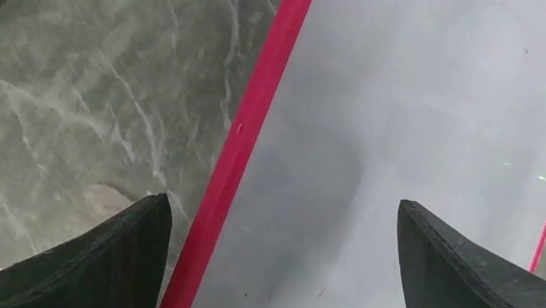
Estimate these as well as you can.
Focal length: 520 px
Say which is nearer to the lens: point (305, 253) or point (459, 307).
point (459, 307)
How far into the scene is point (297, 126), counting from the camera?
15.2 cm
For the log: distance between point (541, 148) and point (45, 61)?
27.7 cm
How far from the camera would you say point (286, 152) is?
15.2 cm
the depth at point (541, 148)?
28.3 cm
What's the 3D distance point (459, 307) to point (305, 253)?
8.2 cm
